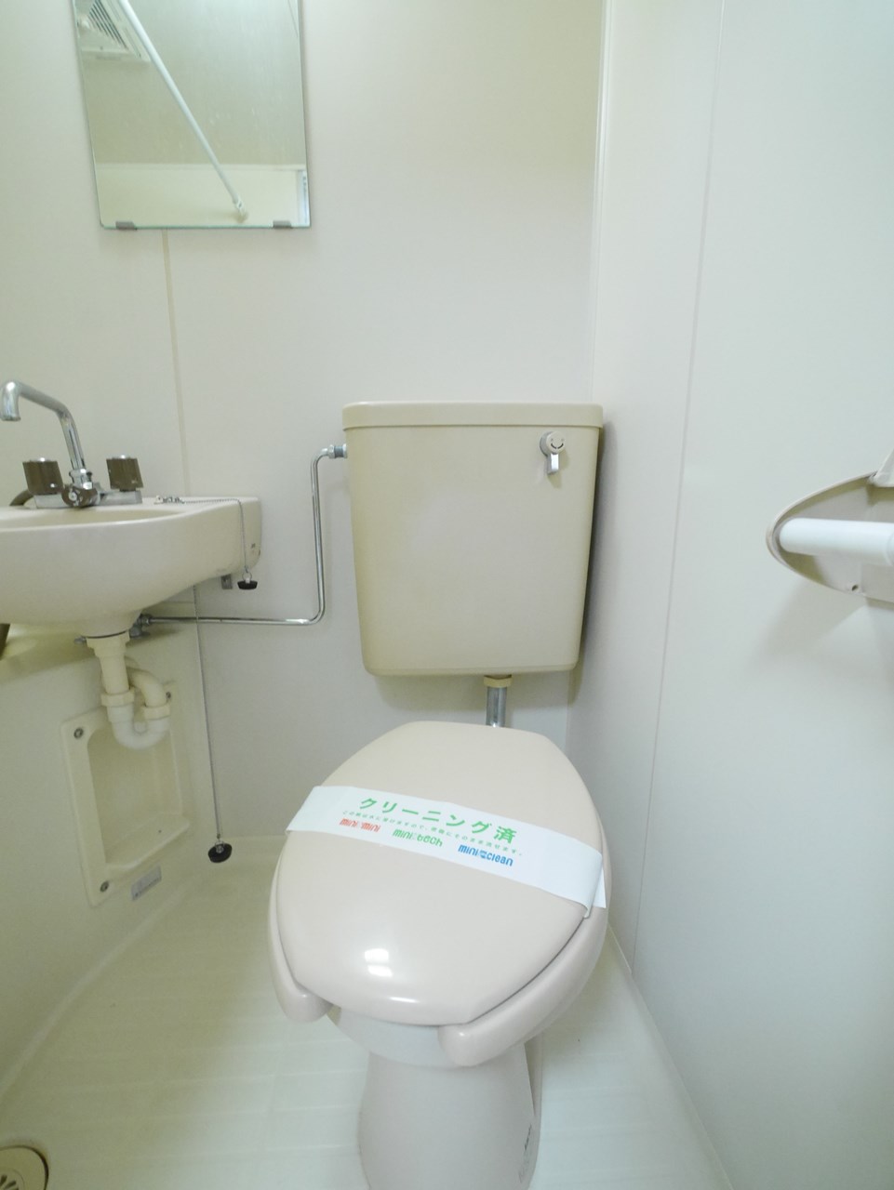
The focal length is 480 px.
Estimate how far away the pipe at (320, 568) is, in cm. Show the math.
Opposite edges: (142, 629), (343, 444)
Real size ≈ 49.1 cm
Size in pixels = √((343 - 142)² + (629 - 444)²) = 273 px
Distance = focal length · real size / size in pixels = 480 · 49.1 / 273 = 86.3 cm
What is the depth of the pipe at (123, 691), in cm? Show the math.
Opposite edges: (113, 635), (150, 747)
Real size ≈ 18.9 cm
Size in pixels = √((150 - 113)² + (747 - 635)²) = 118 px
Distance = focal length · real size / size in pixels = 480 · 18.9 / 118 = 76.9 cm
